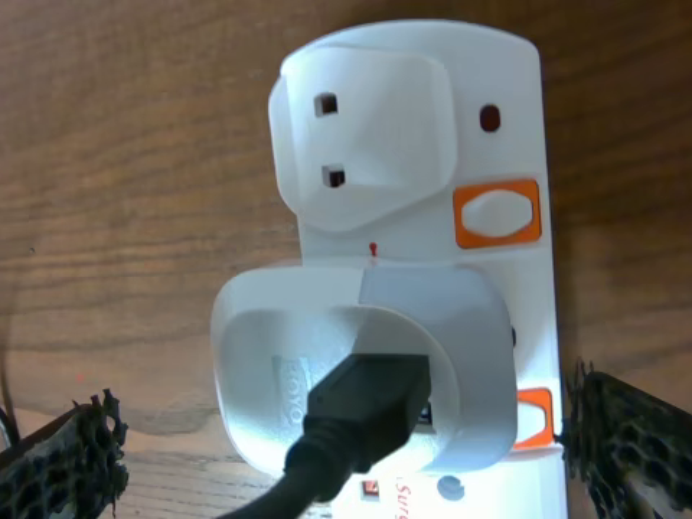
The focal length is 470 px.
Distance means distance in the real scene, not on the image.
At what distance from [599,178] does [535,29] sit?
4.6 cm

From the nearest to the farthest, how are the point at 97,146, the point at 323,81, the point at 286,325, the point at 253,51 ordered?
the point at 286,325 < the point at 323,81 < the point at 253,51 < the point at 97,146

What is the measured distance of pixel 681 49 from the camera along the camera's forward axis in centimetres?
12.6

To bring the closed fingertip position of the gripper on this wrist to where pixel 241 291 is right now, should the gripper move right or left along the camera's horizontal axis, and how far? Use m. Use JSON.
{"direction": "left", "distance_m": 0.019}

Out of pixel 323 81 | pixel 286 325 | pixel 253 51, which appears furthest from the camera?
pixel 253 51

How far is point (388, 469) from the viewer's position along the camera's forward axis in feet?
0.333

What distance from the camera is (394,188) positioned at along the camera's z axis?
0.120m

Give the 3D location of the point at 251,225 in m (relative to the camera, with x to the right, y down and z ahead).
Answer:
(-0.034, -0.012, 0.165)

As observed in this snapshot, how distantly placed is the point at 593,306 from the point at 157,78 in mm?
164

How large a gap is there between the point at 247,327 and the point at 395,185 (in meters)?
0.051

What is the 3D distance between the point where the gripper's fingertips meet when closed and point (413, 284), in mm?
35

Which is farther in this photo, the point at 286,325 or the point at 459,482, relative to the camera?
the point at 459,482

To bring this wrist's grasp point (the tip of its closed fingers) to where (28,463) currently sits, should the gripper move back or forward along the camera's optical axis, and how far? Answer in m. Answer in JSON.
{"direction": "back", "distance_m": 0.026}

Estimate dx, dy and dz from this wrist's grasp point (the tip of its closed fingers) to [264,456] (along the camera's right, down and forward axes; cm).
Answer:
(-1.5, 1.3, 1.6)

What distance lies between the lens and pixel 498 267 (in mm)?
120

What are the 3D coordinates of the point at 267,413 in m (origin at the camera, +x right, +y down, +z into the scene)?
(-0.018, 0.035, 0.107)

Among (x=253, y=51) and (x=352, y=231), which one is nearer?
(x=352, y=231)

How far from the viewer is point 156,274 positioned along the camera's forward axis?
178 mm

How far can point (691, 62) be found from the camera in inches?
4.97

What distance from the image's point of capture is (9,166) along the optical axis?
0.189 metres

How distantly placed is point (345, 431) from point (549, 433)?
0.086 meters

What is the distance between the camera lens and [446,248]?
0.398 feet

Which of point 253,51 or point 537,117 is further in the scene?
point 253,51

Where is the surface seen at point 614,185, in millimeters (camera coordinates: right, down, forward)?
(75, -21, 134)

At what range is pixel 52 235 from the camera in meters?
0.188

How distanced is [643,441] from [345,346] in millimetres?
53

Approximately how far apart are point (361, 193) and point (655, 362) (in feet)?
0.327
